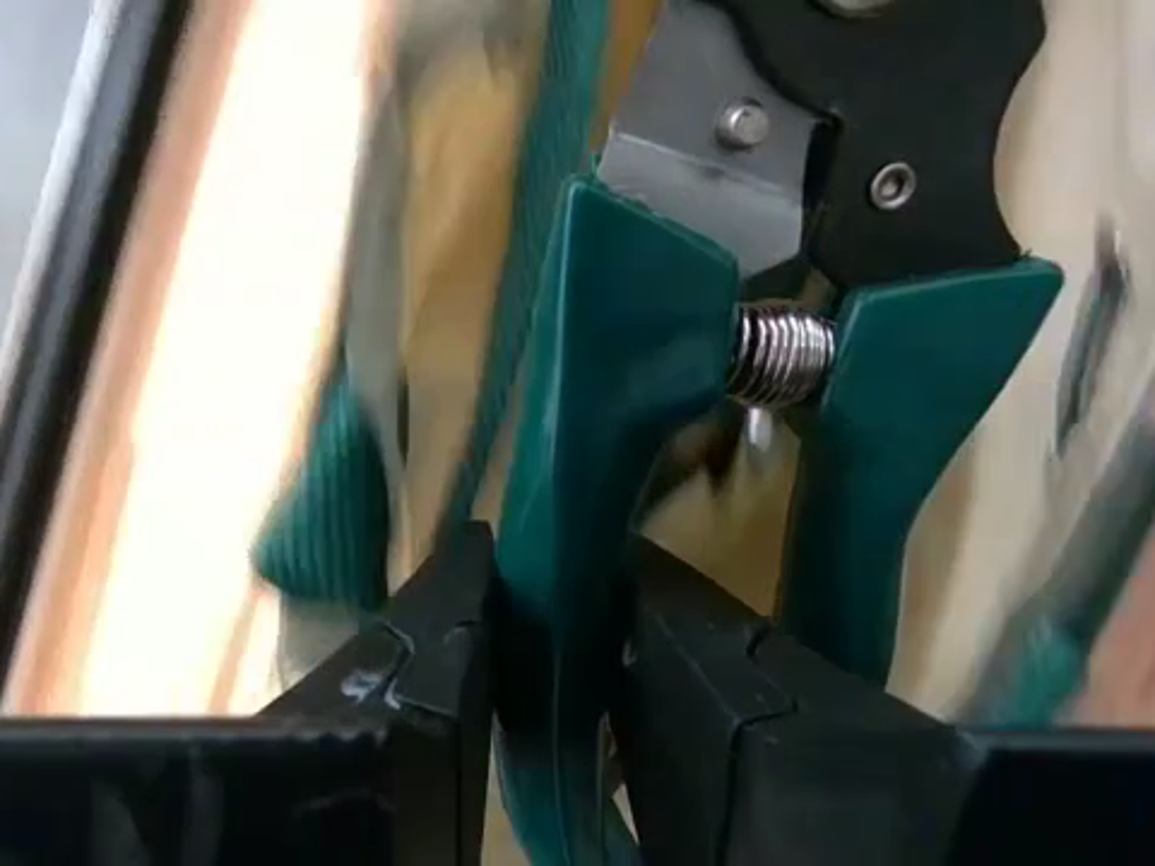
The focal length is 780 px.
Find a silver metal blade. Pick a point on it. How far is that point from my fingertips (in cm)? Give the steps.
Where the fingertips would meet: pixel (552, 575), depth ≈ 11.0 cm
Silver metal blade: pixel (723, 188), depth ≈ 9.0 cm
Ahead = object depth - fingertip depth = 9.0 - 11.0 = -2.0 cm
Right of the fingertips ≈ 1.8 cm
Down from the fingertips ≈ -4.8 cm
Distance = sqrt(ahead^2 + right^2 + down^2) = sqrt((-2.0)^2 + 1.8^2 + (-4.8)^2) = 5.5 cm
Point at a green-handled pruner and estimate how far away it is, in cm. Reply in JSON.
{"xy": [797, 159], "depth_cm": 8.9}
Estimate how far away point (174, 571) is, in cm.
29.2
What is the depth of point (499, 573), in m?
0.091
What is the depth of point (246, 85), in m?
0.297
